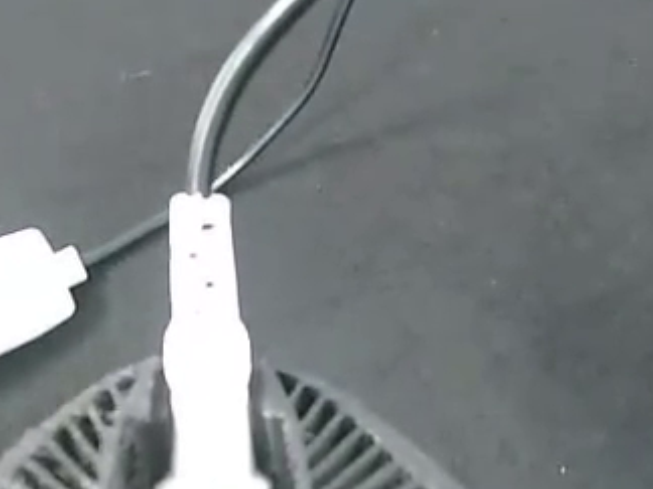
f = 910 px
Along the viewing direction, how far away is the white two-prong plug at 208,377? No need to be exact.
It's roughly 13 centimeters from the lens.
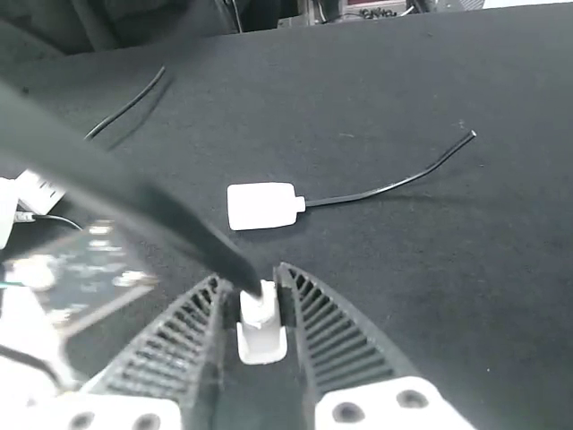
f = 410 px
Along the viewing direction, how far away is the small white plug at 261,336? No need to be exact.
It's roughly 12 centimeters from the lens.
